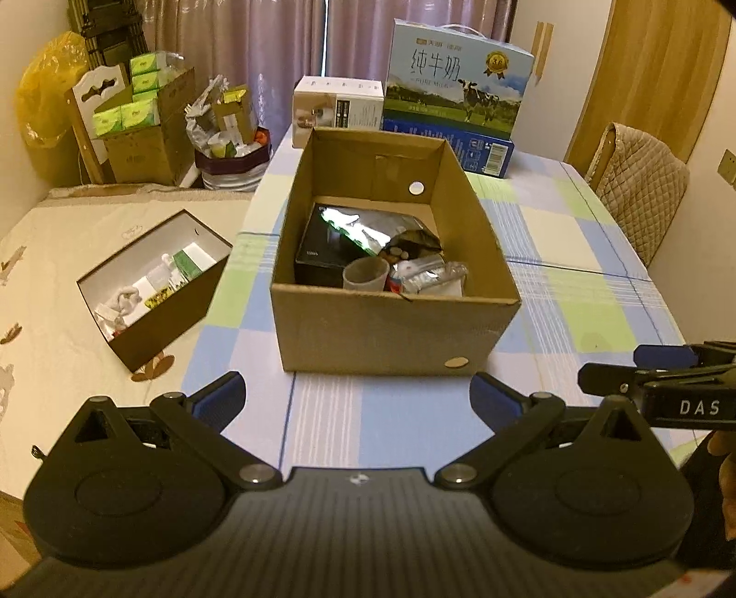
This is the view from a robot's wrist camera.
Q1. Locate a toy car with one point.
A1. I don't see a toy car.

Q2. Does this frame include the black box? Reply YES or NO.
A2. YES.

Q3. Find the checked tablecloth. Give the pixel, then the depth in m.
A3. (x=574, y=294), 0.472 m

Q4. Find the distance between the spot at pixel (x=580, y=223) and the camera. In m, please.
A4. Approx. 0.610 m.

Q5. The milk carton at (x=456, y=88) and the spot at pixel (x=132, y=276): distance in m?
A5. Approx. 0.845 m.

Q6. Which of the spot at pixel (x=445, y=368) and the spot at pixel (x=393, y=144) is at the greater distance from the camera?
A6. The spot at pixel (x=393, y=144).

